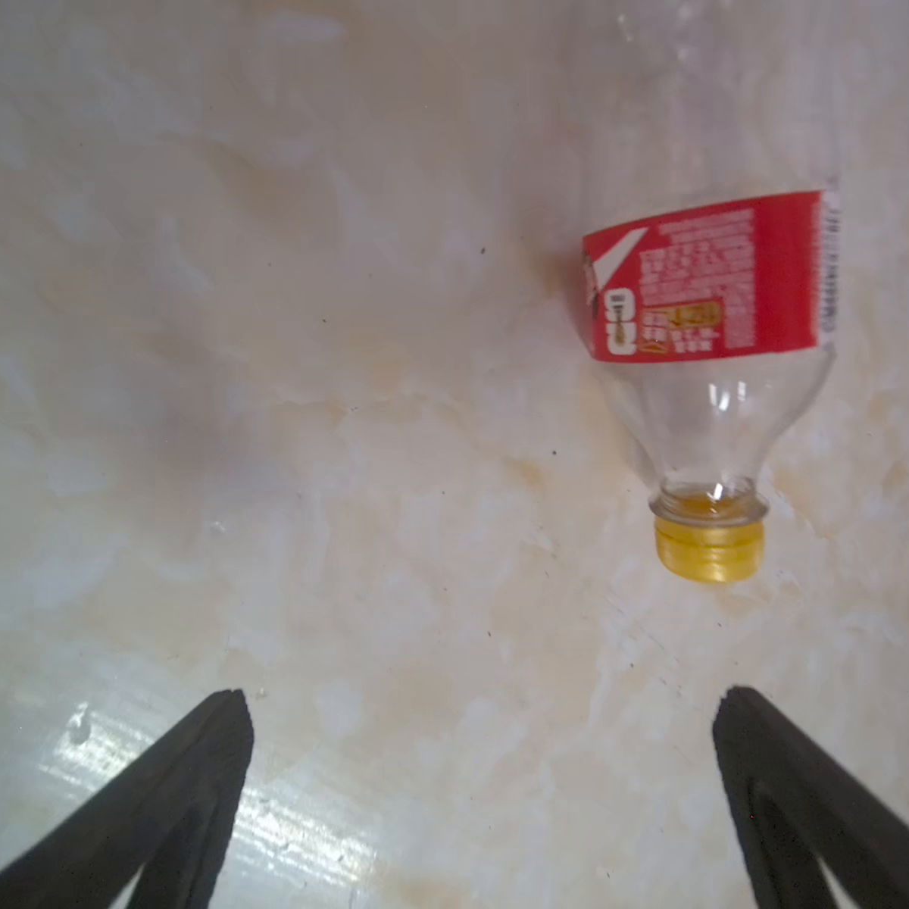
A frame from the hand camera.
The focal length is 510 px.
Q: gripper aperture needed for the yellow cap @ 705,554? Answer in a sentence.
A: The yellow cap @ 705,554 measures 1.6 cm across.
